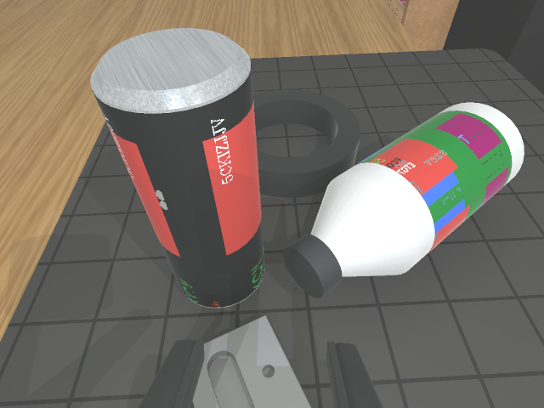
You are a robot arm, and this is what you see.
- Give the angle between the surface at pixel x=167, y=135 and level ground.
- 90°.
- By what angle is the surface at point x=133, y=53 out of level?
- 0°.
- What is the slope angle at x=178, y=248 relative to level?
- 90°.
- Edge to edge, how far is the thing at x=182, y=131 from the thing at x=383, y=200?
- 0.5 inches.
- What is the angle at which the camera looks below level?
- 48°.
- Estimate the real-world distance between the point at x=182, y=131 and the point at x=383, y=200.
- 4.1 inches.
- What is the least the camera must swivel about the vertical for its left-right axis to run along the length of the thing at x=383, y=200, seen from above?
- 38°.
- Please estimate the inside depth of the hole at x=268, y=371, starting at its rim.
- 0.2 inches.
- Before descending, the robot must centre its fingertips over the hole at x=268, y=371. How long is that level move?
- 0.6 inches.
